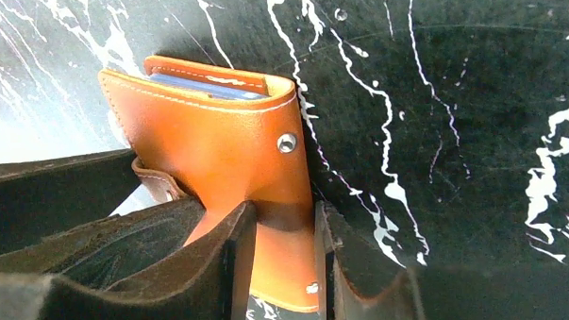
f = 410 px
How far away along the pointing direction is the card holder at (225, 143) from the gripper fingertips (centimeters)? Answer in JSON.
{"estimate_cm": 0.7}

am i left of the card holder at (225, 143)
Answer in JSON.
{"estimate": false}

